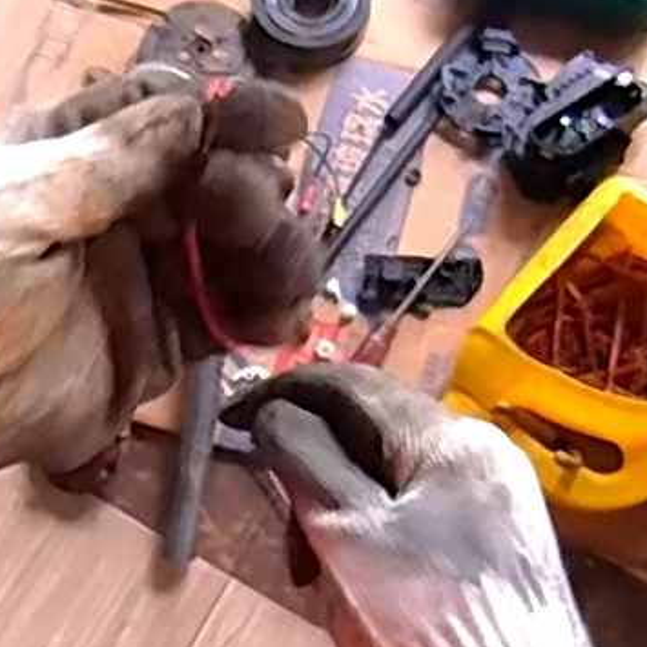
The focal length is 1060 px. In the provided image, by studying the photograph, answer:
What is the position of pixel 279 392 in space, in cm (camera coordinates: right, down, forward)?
(-1.4, 2.2, 34.3)

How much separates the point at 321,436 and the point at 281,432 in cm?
1.3

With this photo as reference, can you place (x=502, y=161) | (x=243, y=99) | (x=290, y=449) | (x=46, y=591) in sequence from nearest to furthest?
(x=243, y=99)
(x=290, y=449)
(x=46, y=591)
(x=502, y=161)

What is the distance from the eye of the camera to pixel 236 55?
94.6 centimetres

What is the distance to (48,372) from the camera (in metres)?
0.295

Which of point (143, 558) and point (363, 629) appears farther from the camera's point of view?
point (143, 558)

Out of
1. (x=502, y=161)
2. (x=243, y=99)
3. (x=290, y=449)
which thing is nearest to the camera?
(x=243, y=99)

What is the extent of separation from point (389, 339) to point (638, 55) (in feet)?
1.178

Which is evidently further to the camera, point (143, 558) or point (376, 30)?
point (376, 30)

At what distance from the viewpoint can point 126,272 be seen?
0.998 ft

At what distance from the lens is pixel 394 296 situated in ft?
2.856

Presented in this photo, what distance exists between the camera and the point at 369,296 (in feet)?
2.868

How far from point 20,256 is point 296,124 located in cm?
8.4

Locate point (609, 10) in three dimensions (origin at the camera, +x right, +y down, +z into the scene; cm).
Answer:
(25.7, -28.2, 94.2)

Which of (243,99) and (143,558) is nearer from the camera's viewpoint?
(243,99)

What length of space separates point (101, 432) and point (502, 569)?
0.121m

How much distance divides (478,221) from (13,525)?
44.9 centimetres

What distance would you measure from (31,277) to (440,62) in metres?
0.716

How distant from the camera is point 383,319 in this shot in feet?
2.841

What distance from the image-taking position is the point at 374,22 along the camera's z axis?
0.964 meters

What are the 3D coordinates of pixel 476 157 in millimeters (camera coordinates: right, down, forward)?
(132, -144, 912)

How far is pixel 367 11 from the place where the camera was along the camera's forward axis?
37.55 inches

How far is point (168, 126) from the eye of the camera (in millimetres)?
282
